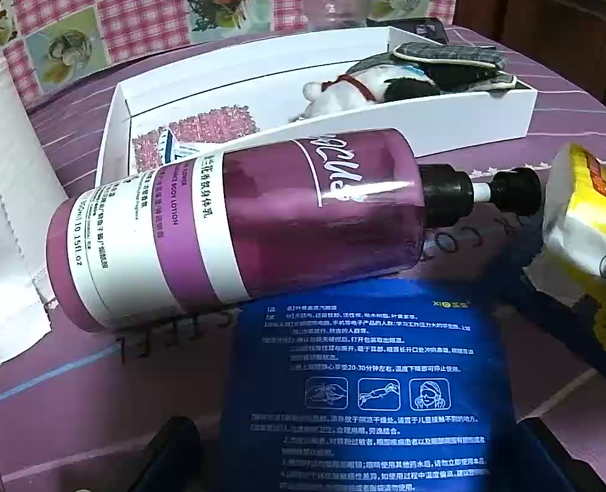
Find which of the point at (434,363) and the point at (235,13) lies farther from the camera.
point at (235,13)

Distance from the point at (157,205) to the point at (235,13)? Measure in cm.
48.7

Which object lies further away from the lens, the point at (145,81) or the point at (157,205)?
point at (145,81)

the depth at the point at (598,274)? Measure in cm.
7.1

